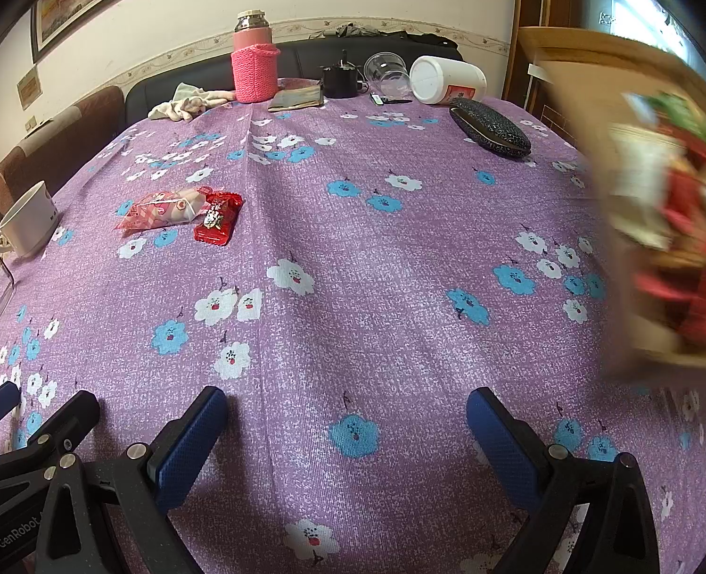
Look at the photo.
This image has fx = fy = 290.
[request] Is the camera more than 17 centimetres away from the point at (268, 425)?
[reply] No.
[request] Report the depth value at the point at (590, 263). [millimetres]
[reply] 168
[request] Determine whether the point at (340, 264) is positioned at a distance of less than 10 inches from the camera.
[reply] Yes.
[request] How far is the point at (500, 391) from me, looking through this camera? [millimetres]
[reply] 112
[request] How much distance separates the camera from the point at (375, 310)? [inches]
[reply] 5.5
